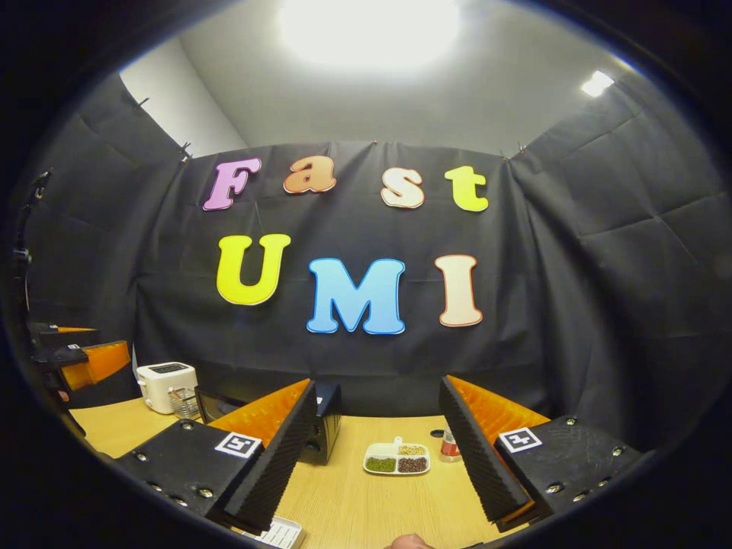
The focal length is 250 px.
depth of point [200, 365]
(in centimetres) Approximately 74.5 centimetres.
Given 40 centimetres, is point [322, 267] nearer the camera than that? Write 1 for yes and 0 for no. 0
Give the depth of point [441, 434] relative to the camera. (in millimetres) Maybe 522 millimetres.
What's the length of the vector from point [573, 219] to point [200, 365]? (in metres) Roughly 1.534 metres.
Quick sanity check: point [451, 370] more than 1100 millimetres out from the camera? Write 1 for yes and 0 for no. 0
